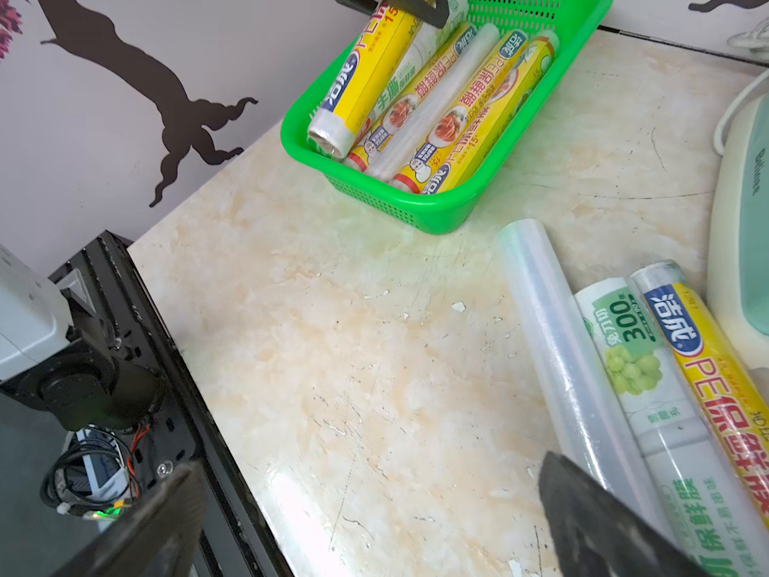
The white roll located at (x=584, y=409): left or right of the hand?
right
Report the distance the white roll located at (x=584, y=409) lies ahead of the fingertips along the gripper's heading. No need to be exact.
13 cm
